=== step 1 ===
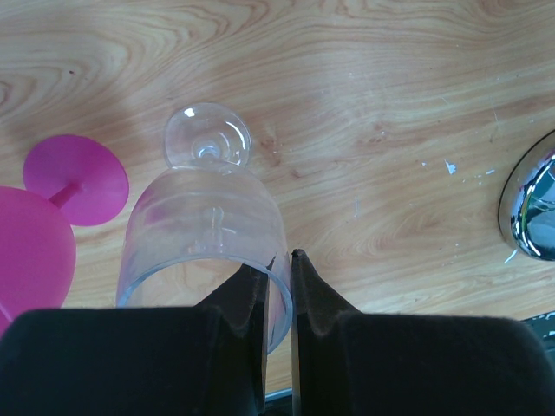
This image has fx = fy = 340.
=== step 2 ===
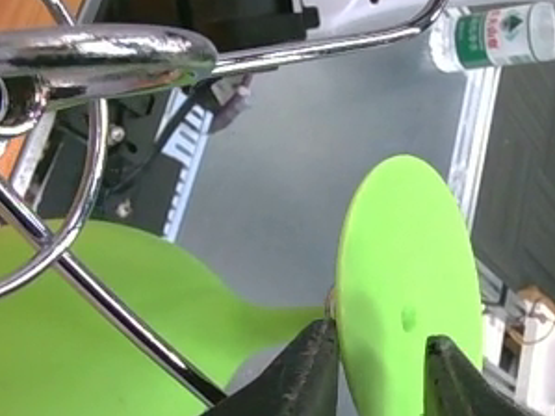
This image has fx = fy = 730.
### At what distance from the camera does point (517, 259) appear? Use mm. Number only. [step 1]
368

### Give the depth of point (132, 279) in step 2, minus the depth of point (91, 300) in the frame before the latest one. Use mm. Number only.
-105

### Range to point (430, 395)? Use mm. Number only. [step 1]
30

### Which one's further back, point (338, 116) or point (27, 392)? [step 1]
point (338, 116)

